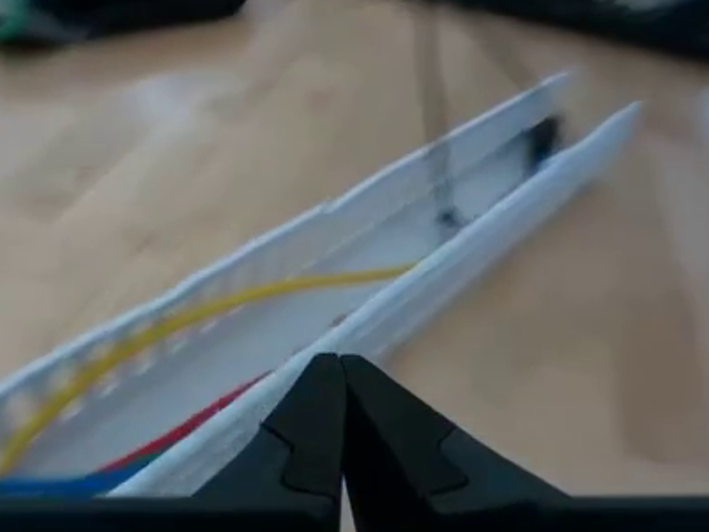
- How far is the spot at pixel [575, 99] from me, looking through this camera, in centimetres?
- The spot at pixel [575, 99] sits about 46.2 cm away.
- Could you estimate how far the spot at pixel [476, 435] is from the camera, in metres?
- It's about 0.217 m away.
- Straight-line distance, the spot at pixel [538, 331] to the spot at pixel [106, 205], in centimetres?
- approx 21.3 cm
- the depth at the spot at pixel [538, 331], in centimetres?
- Approximately 26.5 cm.
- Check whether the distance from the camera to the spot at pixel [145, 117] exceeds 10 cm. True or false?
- True
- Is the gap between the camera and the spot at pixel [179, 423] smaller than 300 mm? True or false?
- True
